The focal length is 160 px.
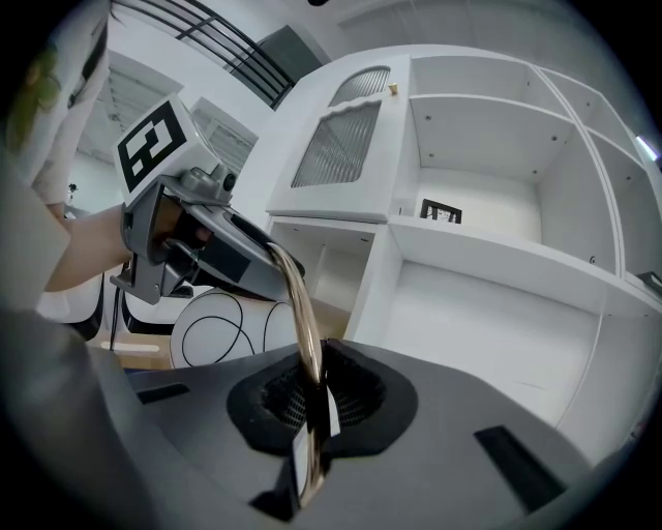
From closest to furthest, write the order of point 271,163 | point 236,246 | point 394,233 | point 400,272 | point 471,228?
point 236,246 → point 471,228 → point 394,233 → point 400,272 → point 271,163

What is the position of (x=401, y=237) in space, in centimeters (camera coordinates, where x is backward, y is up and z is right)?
(-24.8, 4.2, 11.9)

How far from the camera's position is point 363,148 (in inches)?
9.93

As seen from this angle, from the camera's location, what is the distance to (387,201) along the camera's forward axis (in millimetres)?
206

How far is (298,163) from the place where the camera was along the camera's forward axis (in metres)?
0.344

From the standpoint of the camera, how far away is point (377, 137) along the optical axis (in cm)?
23.6

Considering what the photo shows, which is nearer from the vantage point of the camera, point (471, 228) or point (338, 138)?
point (471, 228)

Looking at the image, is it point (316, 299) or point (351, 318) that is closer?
point (351, 318)

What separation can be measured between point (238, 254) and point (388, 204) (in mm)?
195

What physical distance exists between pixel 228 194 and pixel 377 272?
0.675 ft

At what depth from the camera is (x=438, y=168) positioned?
0.397m

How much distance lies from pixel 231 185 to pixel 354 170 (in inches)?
8.04

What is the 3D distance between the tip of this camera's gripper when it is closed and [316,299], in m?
0.423

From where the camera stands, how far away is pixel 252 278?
10.6cm

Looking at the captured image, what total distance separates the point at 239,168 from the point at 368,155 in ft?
8.761

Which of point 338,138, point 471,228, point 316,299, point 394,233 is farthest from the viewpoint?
point 316,299

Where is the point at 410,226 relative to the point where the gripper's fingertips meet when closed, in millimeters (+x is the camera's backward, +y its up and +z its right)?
(-90, 102, 114)

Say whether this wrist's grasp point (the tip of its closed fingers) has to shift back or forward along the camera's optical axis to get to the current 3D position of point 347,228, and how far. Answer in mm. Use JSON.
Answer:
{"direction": "forward", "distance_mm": 144}

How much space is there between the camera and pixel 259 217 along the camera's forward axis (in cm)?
89.8

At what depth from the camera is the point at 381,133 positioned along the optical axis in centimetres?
23.3

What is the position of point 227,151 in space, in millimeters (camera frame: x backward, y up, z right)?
(-1712, 1587, -1490)

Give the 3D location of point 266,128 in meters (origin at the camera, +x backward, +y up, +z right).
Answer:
(-1.327, 1.460, -0.708)

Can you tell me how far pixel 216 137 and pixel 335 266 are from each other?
2.384 meters

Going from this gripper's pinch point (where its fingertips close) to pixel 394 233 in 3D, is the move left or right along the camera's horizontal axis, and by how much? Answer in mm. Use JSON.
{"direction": "right", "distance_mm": 110}

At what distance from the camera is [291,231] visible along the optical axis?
1.314 feet

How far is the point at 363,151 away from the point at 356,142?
4.0cm

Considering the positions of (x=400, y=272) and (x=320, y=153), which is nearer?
(x=320, y=153)
